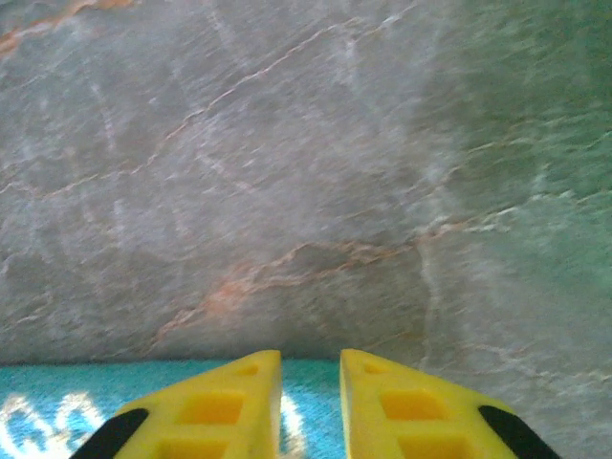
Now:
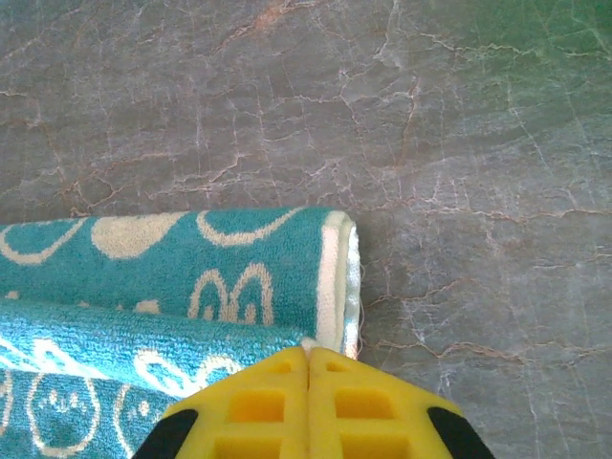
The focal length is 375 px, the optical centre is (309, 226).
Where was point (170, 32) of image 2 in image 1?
[65, 307]
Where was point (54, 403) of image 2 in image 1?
out of view
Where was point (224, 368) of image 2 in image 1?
moved
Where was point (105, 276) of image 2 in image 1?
out of view
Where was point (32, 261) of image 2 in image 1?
out of view
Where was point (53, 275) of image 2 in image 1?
out of view
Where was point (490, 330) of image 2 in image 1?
out of view
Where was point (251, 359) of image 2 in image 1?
moved
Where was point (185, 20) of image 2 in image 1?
[85, 290]
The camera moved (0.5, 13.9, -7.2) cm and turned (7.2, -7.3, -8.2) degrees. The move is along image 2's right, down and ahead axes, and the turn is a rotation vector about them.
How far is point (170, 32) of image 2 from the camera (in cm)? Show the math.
Match in image 1: (65, 307)
Lens distortion: small
With the camera's turn undone = (65, 307) rotated by (-7.2, 7.3, 8.2) degrees = (111, 319)
Shift in y = 319 - 32 = 287 px
Pixels from centre = 319 - 226 = 93 px
Depth = (focal length × move down - pixels from centre × move ahead) / shift = (375 × 13.9 - 93 × (-7.2)) / 287 = (5212.5 - (-669.6)) / 287 = 5882.1 / 287 = 20.5 cm
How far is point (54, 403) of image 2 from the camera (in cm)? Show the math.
Match in image 1: out of view, so can't triangulate
Estimated depth ≈ 19.4 cm
